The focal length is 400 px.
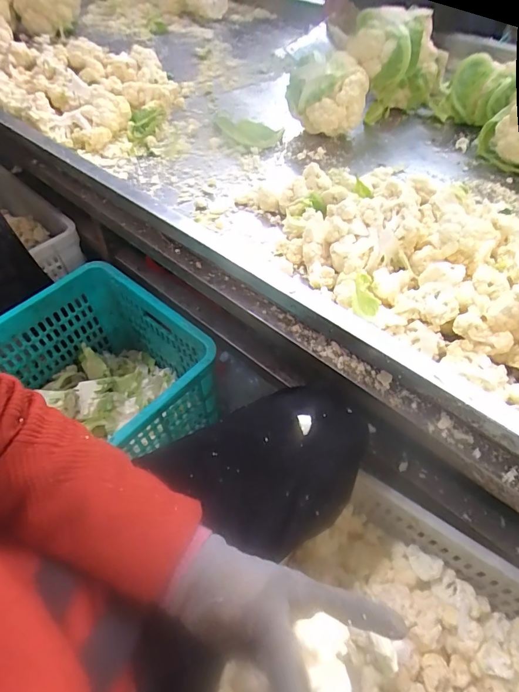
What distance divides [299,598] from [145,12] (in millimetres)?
1567

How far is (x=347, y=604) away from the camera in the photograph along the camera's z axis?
0.994 ft

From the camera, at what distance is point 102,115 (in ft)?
2.60

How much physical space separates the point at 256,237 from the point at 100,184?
26.6cm

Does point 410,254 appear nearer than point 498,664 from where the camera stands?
No

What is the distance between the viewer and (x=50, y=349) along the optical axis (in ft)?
2.63

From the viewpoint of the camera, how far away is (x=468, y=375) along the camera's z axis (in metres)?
0.46

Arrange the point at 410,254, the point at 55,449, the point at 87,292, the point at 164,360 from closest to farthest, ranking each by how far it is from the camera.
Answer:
the point at 55,449, the point at 410,254, the point at 87,292, the point at 164,360

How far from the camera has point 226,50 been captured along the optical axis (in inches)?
44.85

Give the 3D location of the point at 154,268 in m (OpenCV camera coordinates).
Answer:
(-0.216, -0.158, 0.820)

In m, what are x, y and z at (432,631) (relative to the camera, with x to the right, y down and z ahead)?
(0.212, 0.350, 0.491)

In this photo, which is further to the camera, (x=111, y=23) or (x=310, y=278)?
(x=111, y=23)

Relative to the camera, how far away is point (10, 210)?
102.9 centimetres

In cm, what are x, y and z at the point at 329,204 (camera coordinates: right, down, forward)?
(11.9, -24.1, 68.3)

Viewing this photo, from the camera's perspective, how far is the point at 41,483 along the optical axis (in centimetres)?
28.8

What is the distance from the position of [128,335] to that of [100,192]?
342 mm

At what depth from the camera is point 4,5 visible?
1.20 meters

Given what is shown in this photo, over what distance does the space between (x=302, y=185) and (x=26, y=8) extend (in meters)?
1.12

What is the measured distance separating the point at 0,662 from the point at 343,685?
225 millimetres

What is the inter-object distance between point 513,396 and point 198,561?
0.38 metres

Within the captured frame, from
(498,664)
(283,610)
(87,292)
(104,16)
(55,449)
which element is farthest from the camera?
(104,16)

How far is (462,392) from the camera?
1.363ft

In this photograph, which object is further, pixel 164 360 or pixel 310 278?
pixel 164 360
